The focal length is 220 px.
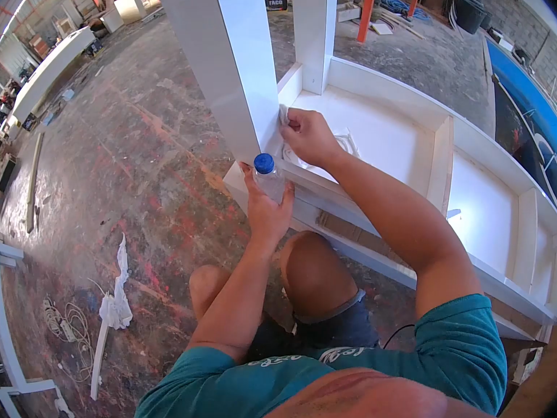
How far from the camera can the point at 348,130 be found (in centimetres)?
53.7

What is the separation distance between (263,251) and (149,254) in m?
0.857

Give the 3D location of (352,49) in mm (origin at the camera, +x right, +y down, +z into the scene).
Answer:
(600, -1264, 1369)

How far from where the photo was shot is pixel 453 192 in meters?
0.540

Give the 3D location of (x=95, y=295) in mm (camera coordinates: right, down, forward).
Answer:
(-1033, 502, 879)

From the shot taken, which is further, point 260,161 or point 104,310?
point 104,310

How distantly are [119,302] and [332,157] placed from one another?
121.5cm

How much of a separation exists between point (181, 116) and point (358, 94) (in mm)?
1122

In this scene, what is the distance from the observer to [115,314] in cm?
83.6

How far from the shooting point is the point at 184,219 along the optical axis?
3.313 feet

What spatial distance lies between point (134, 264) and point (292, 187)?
3.293ft

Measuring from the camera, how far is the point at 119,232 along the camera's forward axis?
1014 mm

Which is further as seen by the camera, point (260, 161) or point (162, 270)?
point (162, 270)

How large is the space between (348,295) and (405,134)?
455mm

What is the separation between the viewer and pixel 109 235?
100.6 cm

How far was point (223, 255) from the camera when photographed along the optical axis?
938 millimetres

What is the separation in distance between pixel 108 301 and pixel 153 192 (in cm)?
67.0

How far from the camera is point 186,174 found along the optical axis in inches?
42.73

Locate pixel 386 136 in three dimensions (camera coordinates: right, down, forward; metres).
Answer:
(0.294, -0.193, 0.530)

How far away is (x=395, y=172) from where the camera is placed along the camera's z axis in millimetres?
491
